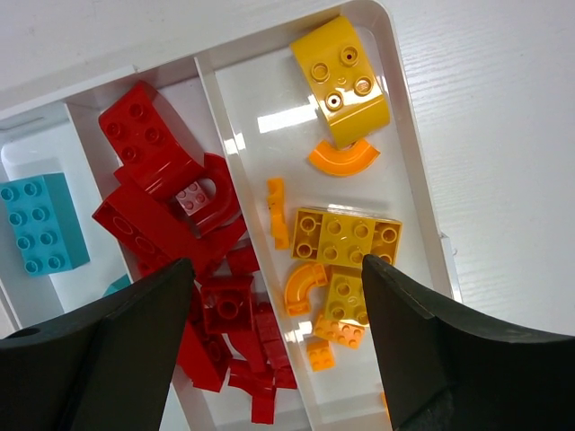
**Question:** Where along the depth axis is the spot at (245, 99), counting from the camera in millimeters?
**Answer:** ~221 mm

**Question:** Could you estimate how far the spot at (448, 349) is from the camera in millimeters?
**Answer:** ~69 mm

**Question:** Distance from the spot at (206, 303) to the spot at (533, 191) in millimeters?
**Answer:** ~219 mm

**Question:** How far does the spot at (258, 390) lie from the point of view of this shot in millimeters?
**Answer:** ~243 mm

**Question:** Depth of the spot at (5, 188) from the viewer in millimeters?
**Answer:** ~219 mm

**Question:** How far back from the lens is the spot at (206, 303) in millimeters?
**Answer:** ~225 mm

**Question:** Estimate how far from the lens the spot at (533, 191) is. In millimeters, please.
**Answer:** ~223 mm

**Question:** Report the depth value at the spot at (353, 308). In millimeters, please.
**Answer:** ~220 mm

